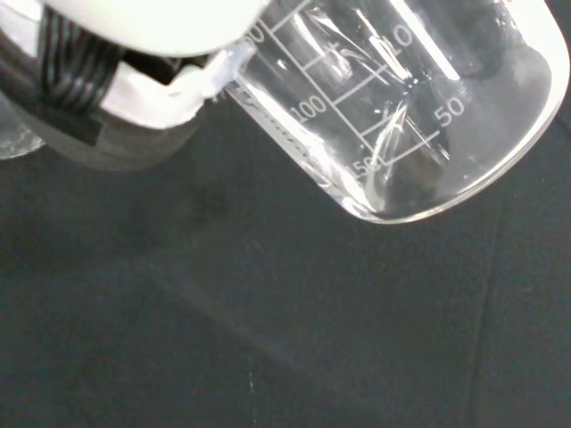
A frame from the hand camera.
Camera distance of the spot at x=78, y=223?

Close to 0.228 metres.

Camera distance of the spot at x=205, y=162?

Close to 0.274 metres.

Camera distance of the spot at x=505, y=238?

Close to 0.426 metres.

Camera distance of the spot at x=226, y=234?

Close to 0.271 metres.

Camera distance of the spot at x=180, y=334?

Close to 0.243 metres.

